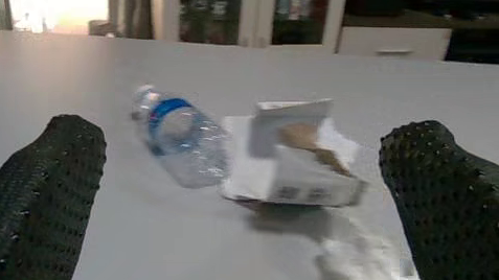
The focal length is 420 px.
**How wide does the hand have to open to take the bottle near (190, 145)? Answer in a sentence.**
The bottle near (190, 145) measures 6.1 centimeters across.

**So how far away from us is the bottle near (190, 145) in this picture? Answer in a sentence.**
Judging by eye, the bottle near (190, 145) is 41.7 centimeters from the camera.

